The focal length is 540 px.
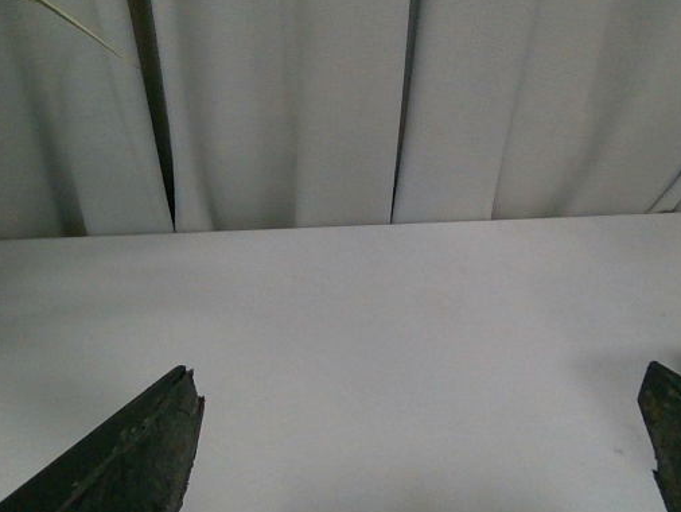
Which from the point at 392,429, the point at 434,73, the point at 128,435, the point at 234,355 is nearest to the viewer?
the point at 128,435

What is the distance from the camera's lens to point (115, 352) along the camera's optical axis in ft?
1.295

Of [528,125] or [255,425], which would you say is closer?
[255,425]

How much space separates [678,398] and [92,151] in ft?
1.608

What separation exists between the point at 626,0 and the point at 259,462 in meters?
0.464

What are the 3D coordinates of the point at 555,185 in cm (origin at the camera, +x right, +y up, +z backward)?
(22.6, 7.4, -55.8)

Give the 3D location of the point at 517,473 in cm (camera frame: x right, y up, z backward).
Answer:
(10.4, -12.8, -30.6)

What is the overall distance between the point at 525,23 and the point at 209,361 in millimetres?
362

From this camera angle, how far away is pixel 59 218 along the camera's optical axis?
20.82 inches

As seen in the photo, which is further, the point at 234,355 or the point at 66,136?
the point at 66,136

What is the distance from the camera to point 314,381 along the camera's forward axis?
37.0 centimetres

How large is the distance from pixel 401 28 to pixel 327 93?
0.080 meters

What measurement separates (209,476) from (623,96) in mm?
480

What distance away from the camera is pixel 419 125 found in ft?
1.607

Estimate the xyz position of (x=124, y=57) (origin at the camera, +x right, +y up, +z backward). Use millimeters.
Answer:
(-167, 154, -428)

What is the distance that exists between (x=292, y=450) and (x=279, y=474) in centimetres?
1.8

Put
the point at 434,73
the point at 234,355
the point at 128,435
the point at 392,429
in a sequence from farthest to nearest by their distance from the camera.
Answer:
the point at 434,73 → the point at 234,355 → the point at 392,429 → the point at 128,435

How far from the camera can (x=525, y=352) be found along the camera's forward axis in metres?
0.400

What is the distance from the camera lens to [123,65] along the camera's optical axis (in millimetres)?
433

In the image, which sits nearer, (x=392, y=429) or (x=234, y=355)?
(x=392, y=429)

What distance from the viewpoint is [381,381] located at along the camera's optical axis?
37.1 centimetres

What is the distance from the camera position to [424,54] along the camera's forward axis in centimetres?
45.1

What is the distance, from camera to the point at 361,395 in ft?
1.179
